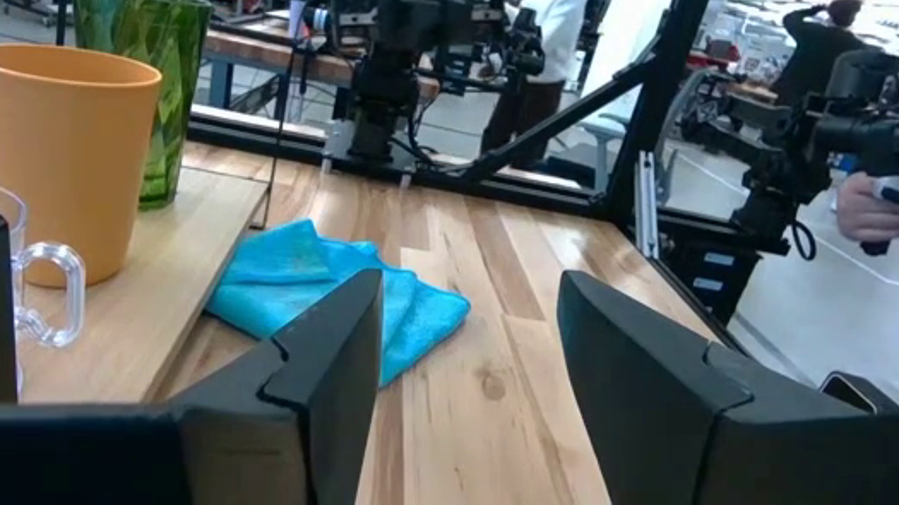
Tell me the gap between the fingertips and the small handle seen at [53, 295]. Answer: About 29.0 centimeters
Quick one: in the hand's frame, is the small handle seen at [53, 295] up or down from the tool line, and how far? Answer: 9.5 centimeters down
